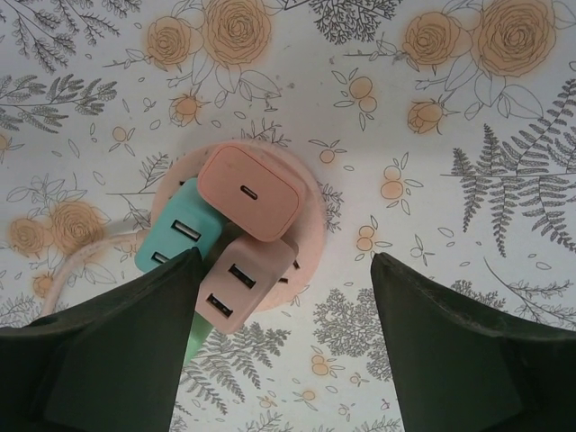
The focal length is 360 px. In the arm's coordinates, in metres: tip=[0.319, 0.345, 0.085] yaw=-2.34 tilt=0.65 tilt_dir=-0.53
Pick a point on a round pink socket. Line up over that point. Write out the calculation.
Round pink socket: pixel (307, 231)
Going straight down, the gripper lands at: (288, 254)
Offset right in the image ~ 0.003 m
Offset up in the image ~ -0.001 m
Image right, in the arm's axes = (cos(yaw), sin(yaw)) = (cos(-2.34), sin(-2.34)) = (-0.696, -0.718)
Image up, in the arm's axes = (-sin(yaw), cos(yaw)) = (0.718, -0.696)
Move = offset right * image right + offset up * image up = 0.003 * (-0.696, -0.718) + (-0.001) * (0.718, -0.696) = (-0.003, -0.001) m
New position = tip + move = (0.319, 0.345) + (-0.003, -0.001) = (0.316, 0.344) m
Distance to move = sqrt((-0.003)**2 + (-0.001)**2) = 0.003 m
Already lined up (within 0.02 m)? 0.003 < 0.02, so yes
